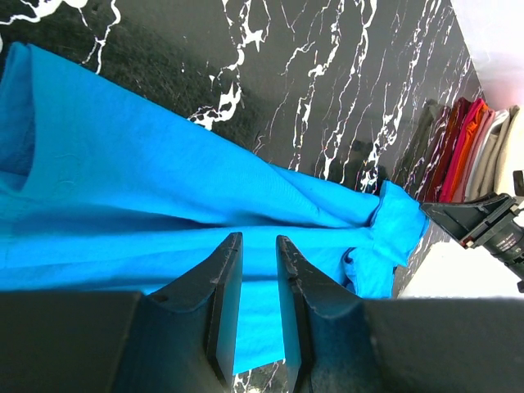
How much farther forward along the gripper's axis is the blue cloth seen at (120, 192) than the fingertips? Tell me briefly.
0.025 m along the approach axis.

If the gripper were to line up with the blue cloth, would it shift left or right? Answer in a sentence.
Pretty sure it's left.

